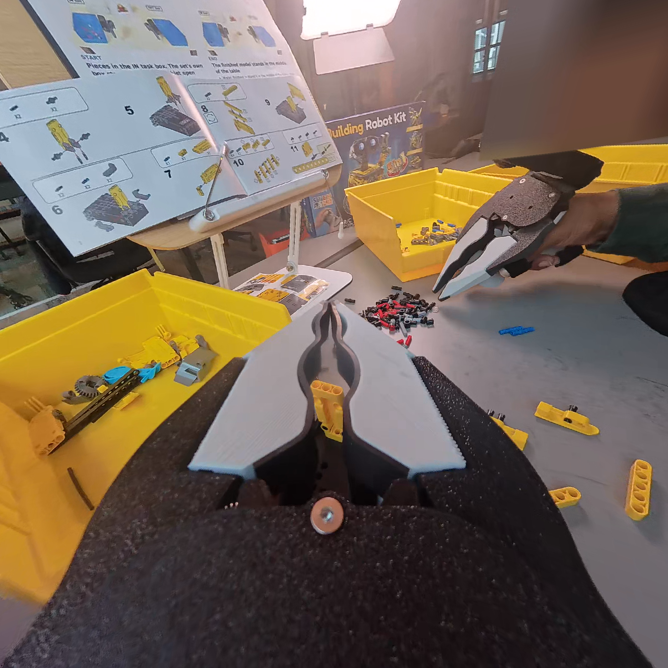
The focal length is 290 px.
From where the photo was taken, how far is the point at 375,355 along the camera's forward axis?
97mm

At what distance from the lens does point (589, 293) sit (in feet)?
1.144

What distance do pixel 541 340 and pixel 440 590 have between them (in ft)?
1.074

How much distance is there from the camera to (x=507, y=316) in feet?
1.120

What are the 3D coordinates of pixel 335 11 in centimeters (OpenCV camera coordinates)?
(0.4, -63.7, 56.3)

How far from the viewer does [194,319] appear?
361 millimetres

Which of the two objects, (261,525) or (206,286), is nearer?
(261,525)

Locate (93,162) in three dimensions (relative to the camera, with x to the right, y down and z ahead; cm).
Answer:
(-21.0, -15.1, 25.1)

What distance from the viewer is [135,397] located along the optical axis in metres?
0.332

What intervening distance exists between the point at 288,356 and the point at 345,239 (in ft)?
2.024

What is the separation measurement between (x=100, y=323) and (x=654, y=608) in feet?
1.732

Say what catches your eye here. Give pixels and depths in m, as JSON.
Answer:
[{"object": "white stand", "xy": [230, 217], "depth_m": 0.321}, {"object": "instruction sheet", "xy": [148, 132], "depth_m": 0.272}, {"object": "printed kit box", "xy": [378, 147], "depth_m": 0.655}, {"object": "yellow bin", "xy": [104, 317], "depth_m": 0.368}, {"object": "grey table", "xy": [548, 369], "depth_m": 0.268}]

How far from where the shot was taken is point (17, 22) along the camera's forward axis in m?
0.233

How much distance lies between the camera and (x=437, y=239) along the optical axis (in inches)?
21.21

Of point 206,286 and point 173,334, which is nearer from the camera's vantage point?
point 206,286

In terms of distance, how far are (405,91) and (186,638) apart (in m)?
0.891

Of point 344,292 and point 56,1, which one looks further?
point 344,292

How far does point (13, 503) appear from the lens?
0.187 m
